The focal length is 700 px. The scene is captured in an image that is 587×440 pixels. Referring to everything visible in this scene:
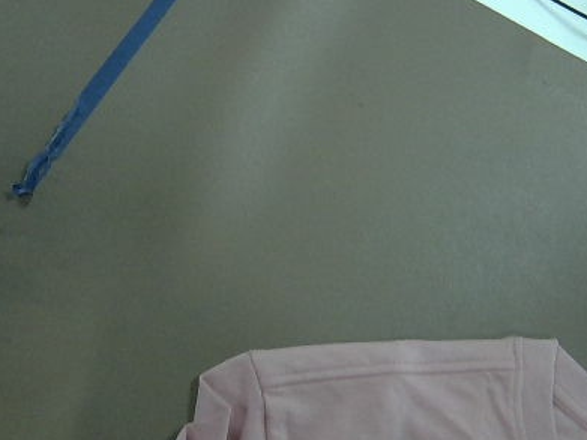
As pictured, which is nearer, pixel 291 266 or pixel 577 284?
pixel 291 266

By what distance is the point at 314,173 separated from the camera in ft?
1.16

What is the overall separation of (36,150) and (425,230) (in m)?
0.19

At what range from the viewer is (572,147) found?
1.347 feet

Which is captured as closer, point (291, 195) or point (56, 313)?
point (56, 313)

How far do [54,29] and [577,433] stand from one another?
1.046 ft

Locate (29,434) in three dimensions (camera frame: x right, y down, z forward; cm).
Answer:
(-10.2, 8.2, 27.0)

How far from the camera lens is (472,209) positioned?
14.67 inches

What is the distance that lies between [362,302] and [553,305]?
4.08 inches

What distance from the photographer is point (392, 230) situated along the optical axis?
1.160 ft

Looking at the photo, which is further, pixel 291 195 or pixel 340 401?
pixel 291 195

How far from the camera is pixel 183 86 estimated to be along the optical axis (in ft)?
1.15

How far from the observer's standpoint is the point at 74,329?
290 mm

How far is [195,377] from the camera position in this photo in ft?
0.98

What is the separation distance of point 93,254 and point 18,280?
0.107ft

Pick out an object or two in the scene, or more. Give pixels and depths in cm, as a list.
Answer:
- brown counter (380, 183): 36.2 cm
- pink T-shirt (440, 439): 31.8 cm

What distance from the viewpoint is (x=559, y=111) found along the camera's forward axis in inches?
16.48

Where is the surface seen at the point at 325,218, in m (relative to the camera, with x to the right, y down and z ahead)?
(0.015, -0.001, 0.345)
